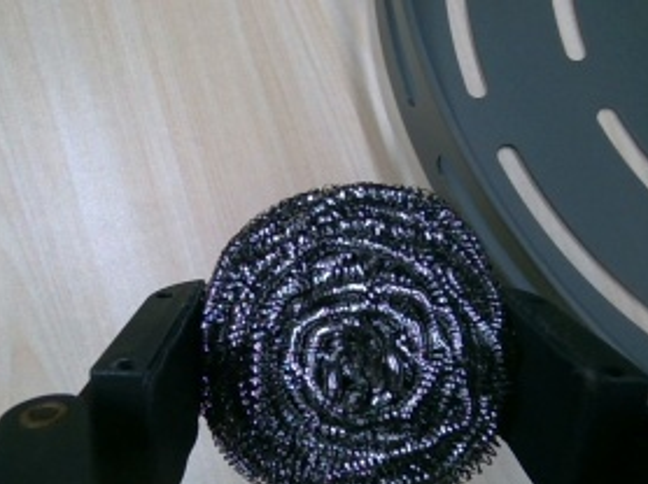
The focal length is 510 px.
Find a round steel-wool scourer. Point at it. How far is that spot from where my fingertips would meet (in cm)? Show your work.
Where the fingertips would meet: at (332, 308), depth ≈ 11.2 cm
Round steel-wool scourer: at (353, 324), depth ≈ 7.1 cm
Forward = object depth - fingertip depth = 7.1 - 11.2 = -4.1 cm
Right of the fingertips ≈ 0.0 cm
Down from the fingertips ≈ 0.0 cm
Straight-line distance = √(forward² + right² + down²) = √((-4.1)² + 0.0² + 0.0²) = 4.1 cm
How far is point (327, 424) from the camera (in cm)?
7.1
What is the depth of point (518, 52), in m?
0.193
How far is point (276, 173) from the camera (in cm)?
19.3
